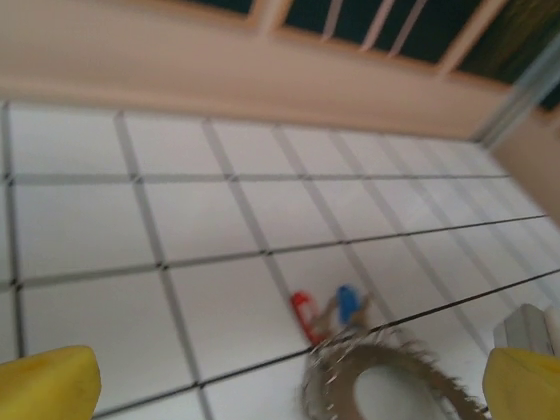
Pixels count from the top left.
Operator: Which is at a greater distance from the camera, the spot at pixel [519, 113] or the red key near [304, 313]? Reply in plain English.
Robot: The spot at pixel [519, 113], I'd say.
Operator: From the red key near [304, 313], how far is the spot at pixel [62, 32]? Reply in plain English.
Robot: Straight line: 35.4 cm.
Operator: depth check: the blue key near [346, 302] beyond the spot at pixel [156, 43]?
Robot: no
